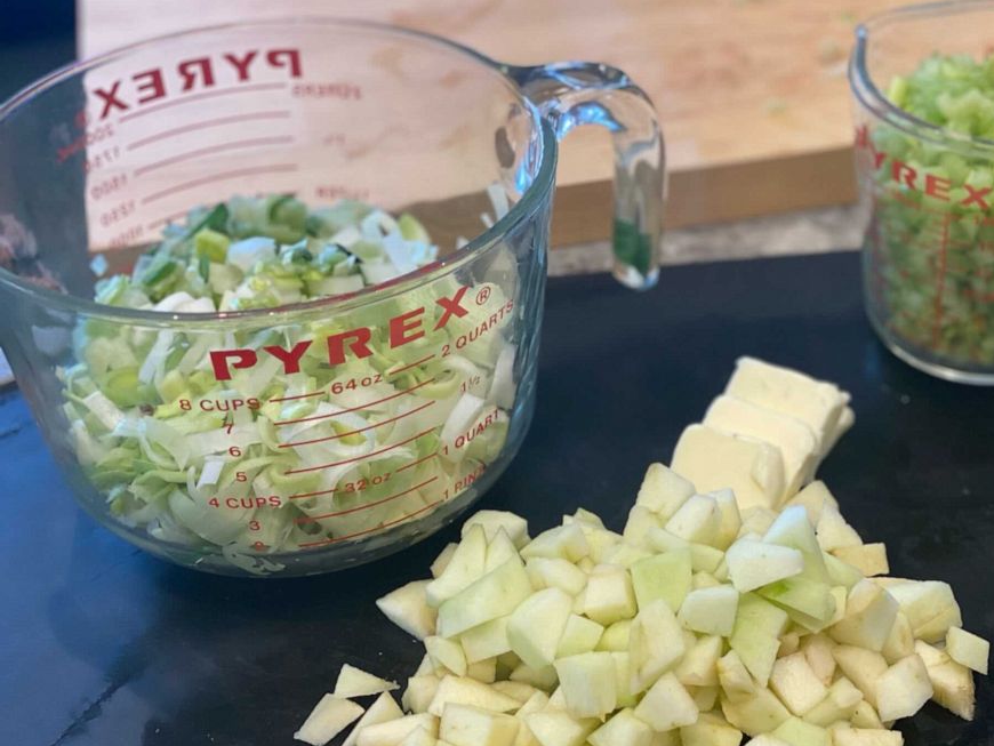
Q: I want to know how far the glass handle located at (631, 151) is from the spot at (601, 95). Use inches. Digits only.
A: 0.9
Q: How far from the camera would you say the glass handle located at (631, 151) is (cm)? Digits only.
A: 61.7
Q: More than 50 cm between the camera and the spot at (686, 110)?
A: Yes.
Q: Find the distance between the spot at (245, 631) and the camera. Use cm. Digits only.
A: 59.3
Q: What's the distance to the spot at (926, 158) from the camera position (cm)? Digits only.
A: 63.5
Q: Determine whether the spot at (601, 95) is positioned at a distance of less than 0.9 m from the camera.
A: Yes.
